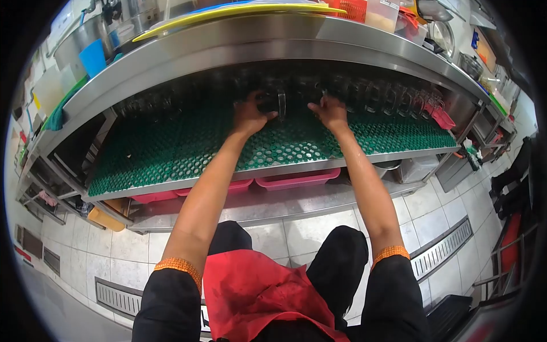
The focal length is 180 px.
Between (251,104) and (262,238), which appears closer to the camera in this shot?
(251,104)

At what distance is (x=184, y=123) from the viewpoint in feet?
1.776

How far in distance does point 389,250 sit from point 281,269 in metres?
0.403

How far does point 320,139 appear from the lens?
0.478 metres

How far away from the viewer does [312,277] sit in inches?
17.91

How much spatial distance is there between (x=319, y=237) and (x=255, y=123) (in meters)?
0.655

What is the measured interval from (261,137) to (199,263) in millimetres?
356

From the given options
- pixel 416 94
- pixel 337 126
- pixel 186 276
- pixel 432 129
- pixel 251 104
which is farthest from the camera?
pixel 432 129

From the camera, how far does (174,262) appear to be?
19.5cm

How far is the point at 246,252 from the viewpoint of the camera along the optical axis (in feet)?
1.680

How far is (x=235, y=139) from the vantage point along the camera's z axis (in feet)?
1.244

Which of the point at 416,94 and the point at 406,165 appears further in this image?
the point at 406,165

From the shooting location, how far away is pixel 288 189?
78.5 centimetres

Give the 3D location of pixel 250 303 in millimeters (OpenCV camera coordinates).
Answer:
(-68, 382, 399)

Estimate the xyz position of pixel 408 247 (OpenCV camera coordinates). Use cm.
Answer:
(79.9, 44.0, 73.5)

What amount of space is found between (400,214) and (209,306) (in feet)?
3.675

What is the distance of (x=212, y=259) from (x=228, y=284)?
0.299ft

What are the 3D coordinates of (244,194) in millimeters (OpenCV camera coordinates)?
(-133, 108, 793)

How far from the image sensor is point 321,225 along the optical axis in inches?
33.66

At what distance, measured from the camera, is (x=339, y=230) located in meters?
0.523

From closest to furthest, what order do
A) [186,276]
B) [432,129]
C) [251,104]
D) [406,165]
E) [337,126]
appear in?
[186,276] → [337,126] → [251,104] → [432,129] → [406,165]

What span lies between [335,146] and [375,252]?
0.958 feet

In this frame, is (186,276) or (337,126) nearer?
(186,276)
